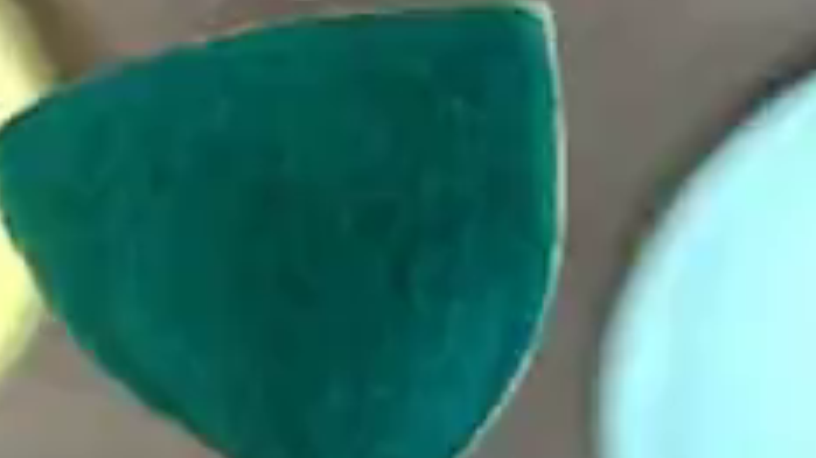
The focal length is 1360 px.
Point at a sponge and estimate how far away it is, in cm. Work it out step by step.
Position in the image: (295, 222)
Opposite edges: (95, 358), (559, 237)
Apparent size = sqrt((559 - 95)^2 + (358 - 237)^2) = 480 px
Actual size ≈ 4.6 cm
Distance = focal length * actual size / apparent size = 1360 * 4.6 / 480 = 13.0 cm
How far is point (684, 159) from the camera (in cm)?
30.4
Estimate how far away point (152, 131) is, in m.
0.127
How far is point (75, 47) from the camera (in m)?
0.294
